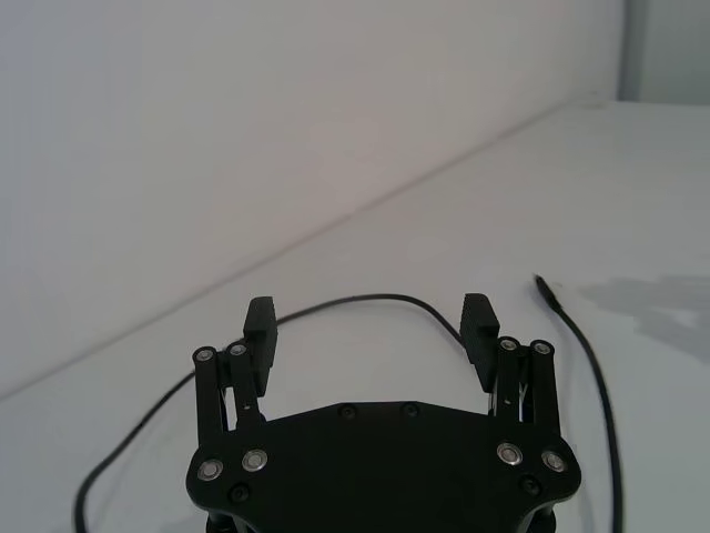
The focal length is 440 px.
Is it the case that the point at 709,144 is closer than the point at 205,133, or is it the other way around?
the point at 205,133

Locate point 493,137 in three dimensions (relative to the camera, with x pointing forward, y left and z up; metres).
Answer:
(0.636, -0.203, 0.191)

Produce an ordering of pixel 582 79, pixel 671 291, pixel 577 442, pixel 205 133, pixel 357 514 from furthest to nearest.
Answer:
pixel 582 79 → pixel 205 133 → pixel 671 291 → pixel 577 442 → pixel 357 514

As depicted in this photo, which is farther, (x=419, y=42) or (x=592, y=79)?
(x=592, y=79)

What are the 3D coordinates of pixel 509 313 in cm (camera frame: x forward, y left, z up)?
(32.2, -11.5, -3.4)

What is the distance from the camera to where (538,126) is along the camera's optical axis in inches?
26.12

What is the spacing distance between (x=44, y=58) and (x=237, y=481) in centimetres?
31.9

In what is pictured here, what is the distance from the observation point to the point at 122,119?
1.076 ft

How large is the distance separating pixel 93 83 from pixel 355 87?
0.799ft

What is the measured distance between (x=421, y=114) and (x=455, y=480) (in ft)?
1.620

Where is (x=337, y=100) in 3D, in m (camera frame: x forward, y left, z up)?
(0.446, 0.017, 0.171)

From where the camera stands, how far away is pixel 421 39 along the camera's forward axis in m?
0.484

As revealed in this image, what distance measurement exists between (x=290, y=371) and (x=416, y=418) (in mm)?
208

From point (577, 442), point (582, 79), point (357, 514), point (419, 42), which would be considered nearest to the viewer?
point (357, 514)

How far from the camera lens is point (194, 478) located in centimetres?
9.8

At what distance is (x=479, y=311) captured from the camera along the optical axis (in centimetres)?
15.9

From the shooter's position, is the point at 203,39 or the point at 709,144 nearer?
the point at 203,39

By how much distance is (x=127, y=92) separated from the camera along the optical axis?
32.3 cm

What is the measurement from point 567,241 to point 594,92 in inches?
21.78

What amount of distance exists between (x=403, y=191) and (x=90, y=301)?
34.8 cm

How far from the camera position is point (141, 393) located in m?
0.315

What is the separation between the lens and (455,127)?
0.576m

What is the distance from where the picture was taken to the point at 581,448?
22.8 centimetres
